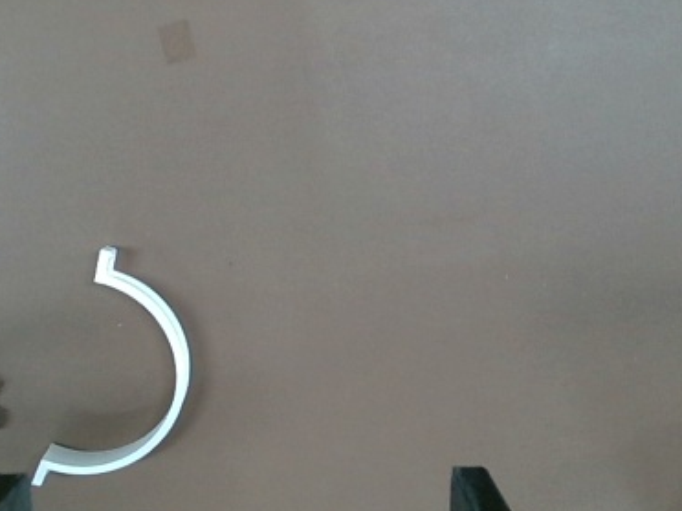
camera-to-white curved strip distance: 54.5 cm.
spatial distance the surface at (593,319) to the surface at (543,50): 21.6 cm.
